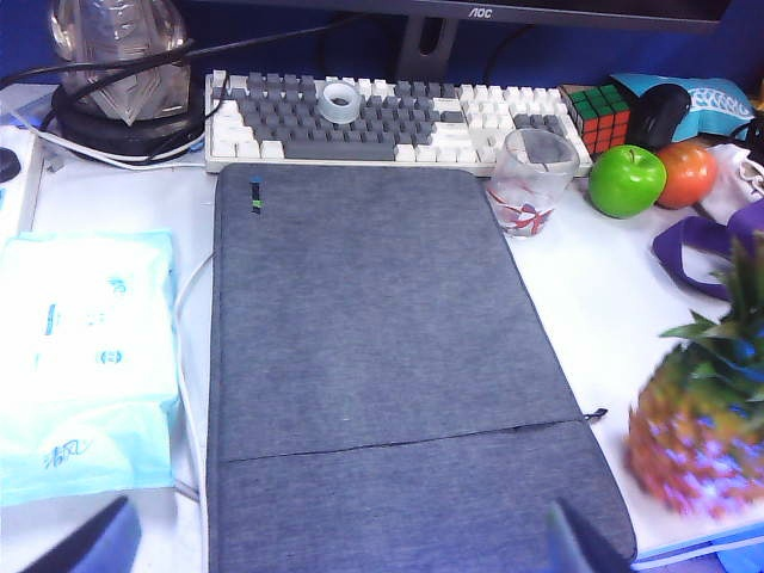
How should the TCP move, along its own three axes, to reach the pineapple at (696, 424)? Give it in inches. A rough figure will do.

Right: 8 inches, then down: 7 inches, then forward: 8 inches.

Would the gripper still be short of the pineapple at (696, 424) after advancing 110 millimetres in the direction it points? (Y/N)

Y.

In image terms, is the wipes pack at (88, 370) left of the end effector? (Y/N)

Y.

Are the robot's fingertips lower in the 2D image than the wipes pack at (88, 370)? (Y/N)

Y.

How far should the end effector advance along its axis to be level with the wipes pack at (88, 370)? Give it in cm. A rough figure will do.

21 centimetres.

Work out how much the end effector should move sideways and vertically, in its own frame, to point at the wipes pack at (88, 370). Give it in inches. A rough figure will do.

Left: 7 inches, then down: 5 inches.

